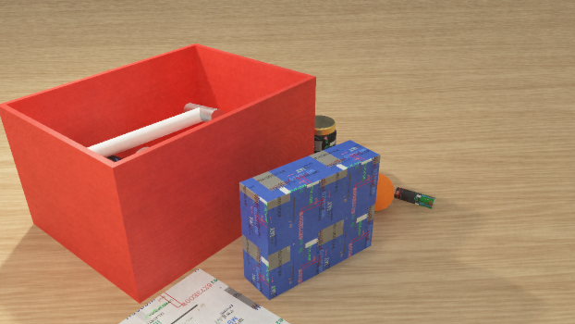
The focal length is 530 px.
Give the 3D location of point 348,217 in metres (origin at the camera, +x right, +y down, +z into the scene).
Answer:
(0.090, 0.081, 0.782)

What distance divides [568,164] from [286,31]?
112.7cm

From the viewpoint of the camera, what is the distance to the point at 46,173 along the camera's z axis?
0.772 m

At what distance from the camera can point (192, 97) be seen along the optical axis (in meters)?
1.090

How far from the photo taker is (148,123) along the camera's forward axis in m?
1.021

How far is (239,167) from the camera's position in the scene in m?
0.814

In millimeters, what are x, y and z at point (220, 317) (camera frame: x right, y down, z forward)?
(-92, 211, 713)

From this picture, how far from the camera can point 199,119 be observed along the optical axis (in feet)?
3.090

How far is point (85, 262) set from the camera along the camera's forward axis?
81.1 cm

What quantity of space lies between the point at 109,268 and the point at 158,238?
100mm

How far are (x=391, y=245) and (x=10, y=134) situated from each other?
61.9 cm

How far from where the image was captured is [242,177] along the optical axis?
82.7 cm

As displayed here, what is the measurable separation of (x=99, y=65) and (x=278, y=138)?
97.7 cm

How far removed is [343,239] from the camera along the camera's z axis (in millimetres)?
796

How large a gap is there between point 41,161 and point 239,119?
0.974ft

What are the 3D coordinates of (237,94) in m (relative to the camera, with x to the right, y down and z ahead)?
(-0.098, -0.129, 1.029)

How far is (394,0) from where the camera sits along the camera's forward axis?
235.3cm
